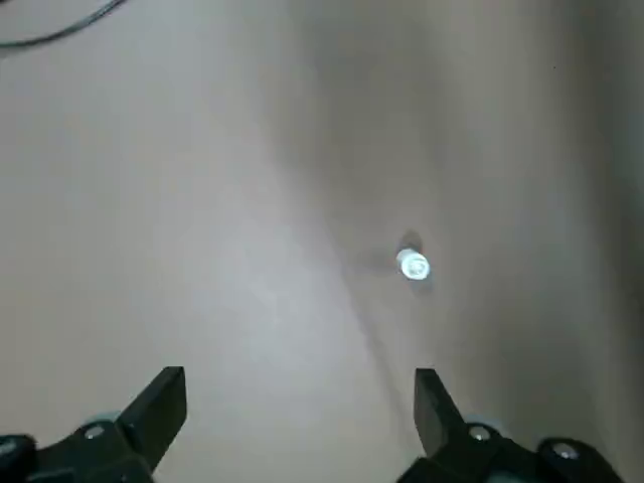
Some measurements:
The tiny white container located at column 414, row 266 sits 35.8 centimetres from the gripper's fingertips.
